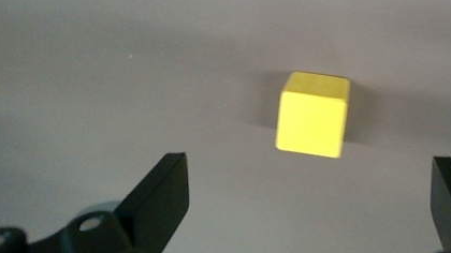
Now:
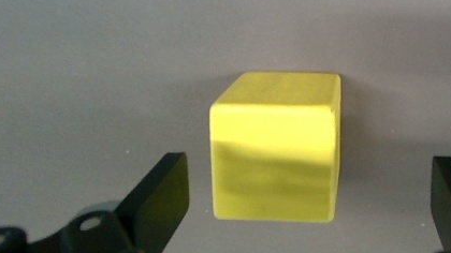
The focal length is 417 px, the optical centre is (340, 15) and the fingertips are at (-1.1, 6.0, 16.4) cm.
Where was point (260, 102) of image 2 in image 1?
[308, 93]
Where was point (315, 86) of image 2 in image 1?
[336, 85]
